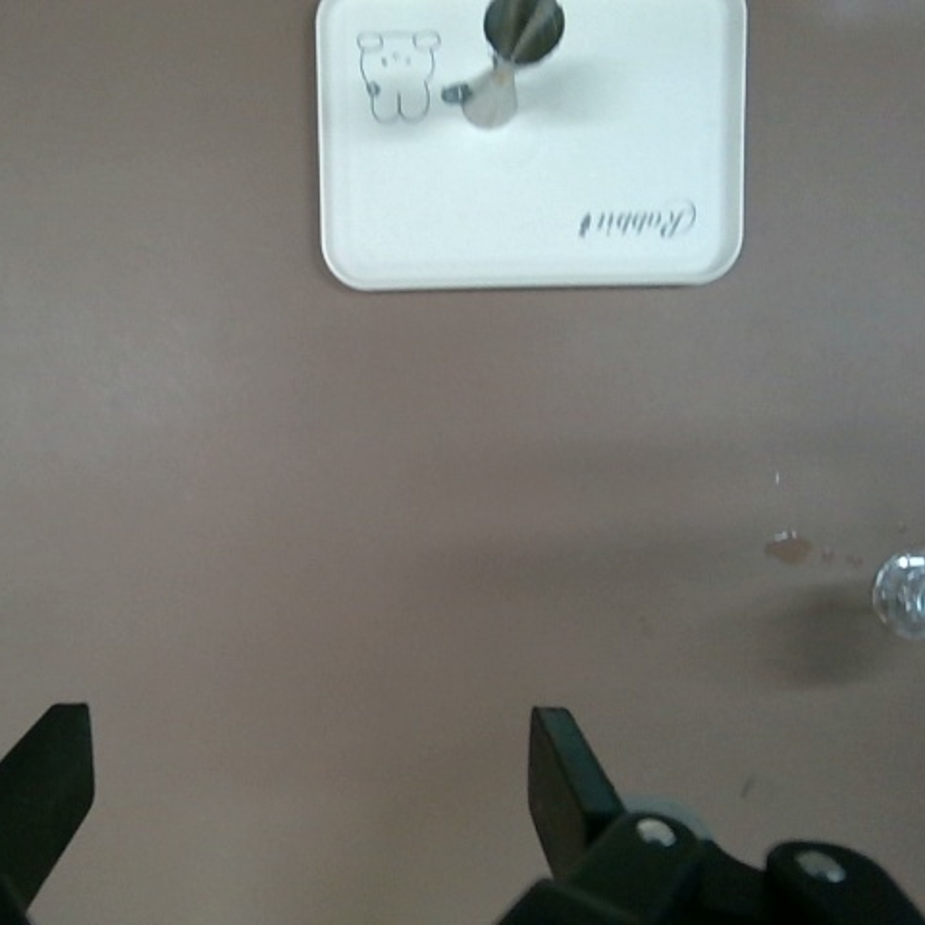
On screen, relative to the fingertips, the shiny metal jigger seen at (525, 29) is higher.
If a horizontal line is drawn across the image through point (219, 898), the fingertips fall above it.
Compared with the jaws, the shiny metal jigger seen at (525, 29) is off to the right.
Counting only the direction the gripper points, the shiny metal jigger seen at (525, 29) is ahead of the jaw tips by 29.9cm.
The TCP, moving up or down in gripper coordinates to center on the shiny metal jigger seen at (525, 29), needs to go 29.7cm up.
